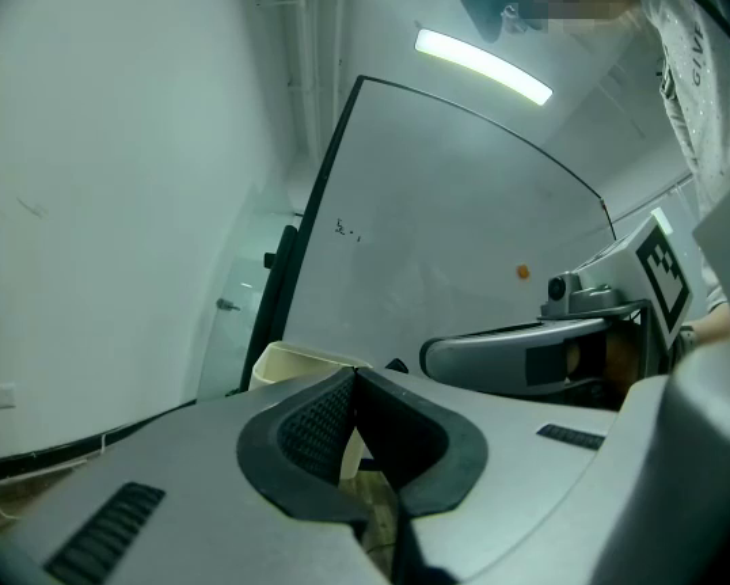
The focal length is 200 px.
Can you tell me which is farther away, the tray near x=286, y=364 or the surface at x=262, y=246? the surface at x=262, y=246
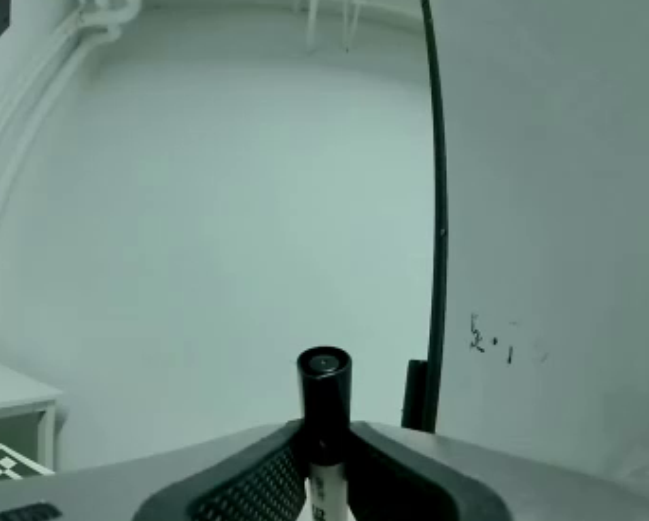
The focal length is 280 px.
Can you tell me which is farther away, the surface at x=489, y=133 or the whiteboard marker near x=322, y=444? the surface at x=489, y=133
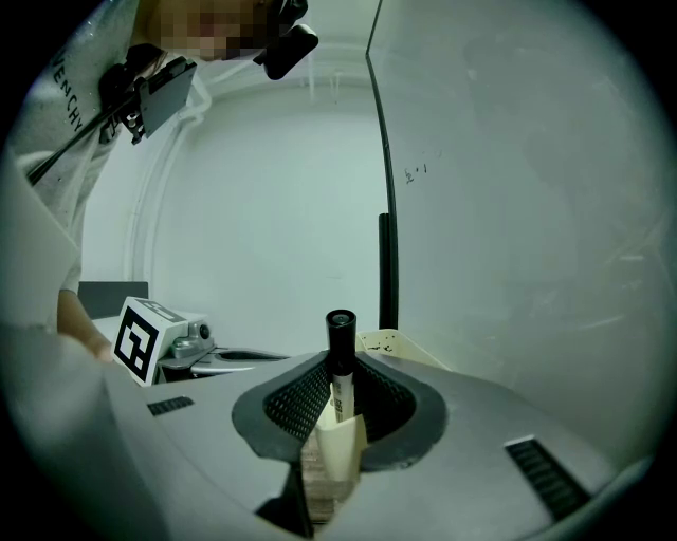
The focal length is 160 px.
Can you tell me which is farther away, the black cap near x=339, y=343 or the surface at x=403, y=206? the surface at x=403, y=206
